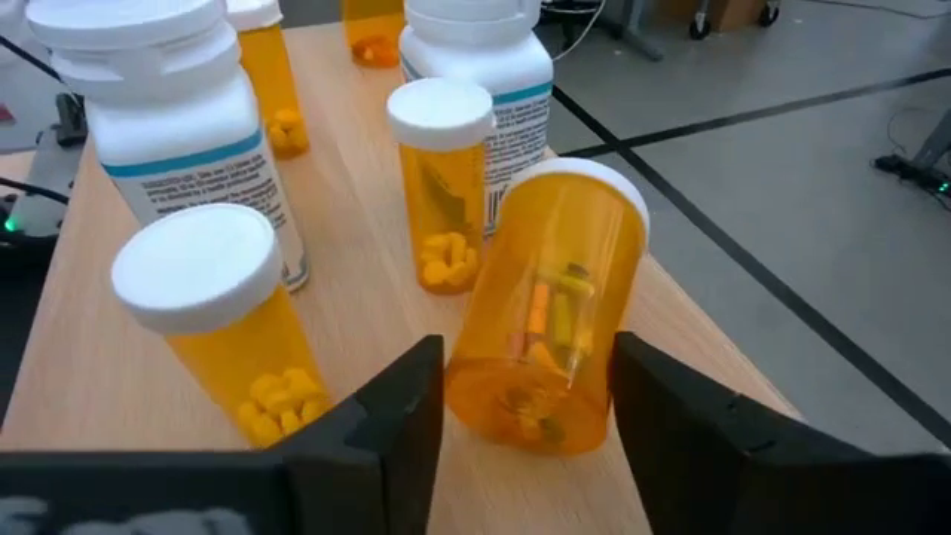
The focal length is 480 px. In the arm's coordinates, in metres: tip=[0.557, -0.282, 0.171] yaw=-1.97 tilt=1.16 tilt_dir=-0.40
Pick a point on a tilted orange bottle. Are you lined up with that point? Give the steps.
Tilted orange bottle: at (549, 303)
Going straight down, the gripper lands at: (524, 350)
Offset right in the image ≈ 0.003 m
Offset up in the image ≈ -0.002 m
Image right, in the arm's axes = (cos(yaw), sin(yaw)) = (cos(-1.97), sin(-1.97)) = (-0.389, -0.921)
Image up, in the arm's axes = (-sin(yaw), cos(yaw)) = (0.921, -0.389)
Move = offset right × image right + offset up × image up = 0.003 × (-0.389, -0.921) + (-0.002) × (0.921, -0.389) = (-0.003, -0.002) m
Goal = tip + move = (0.557, -0.282) + (-0.003, -0.002) = (0.554, -0.284) m
Distance to move = √((-0.003)² + (-0.002)²) = 0.004 m
Lined up (within 0.02 m)? 0.004 < 0.02, so yes
